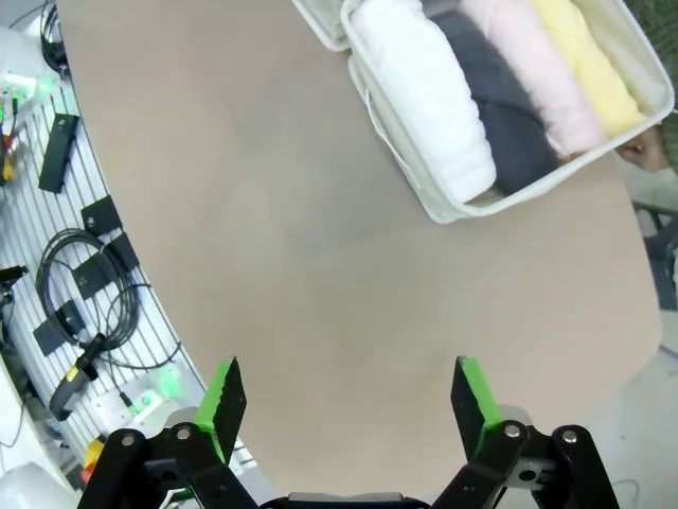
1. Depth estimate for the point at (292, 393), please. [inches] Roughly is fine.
18 inches
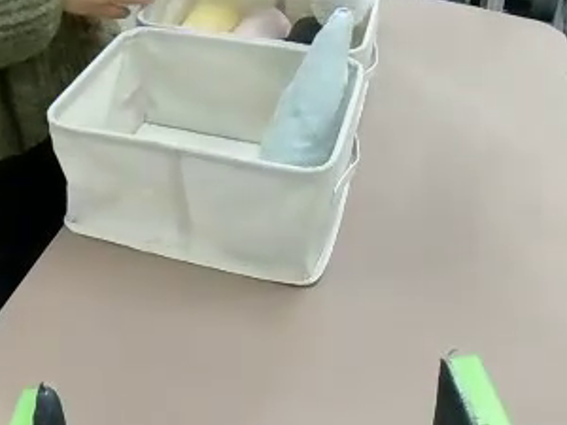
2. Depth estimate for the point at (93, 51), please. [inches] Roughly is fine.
33 inches
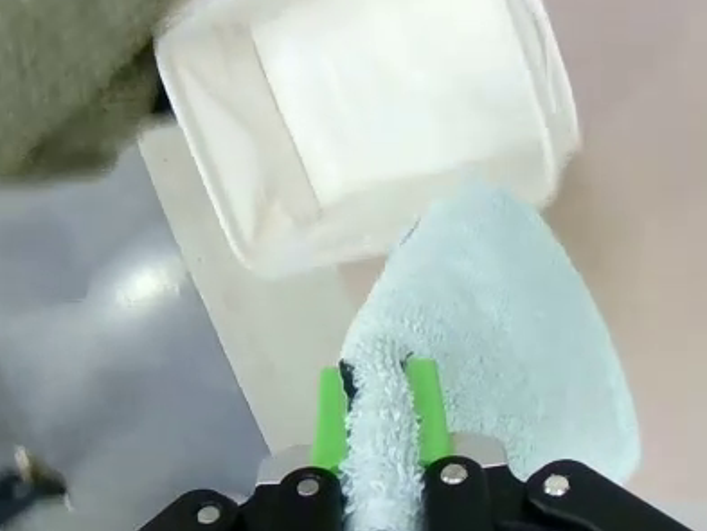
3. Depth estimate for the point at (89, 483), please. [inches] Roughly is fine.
115 inches
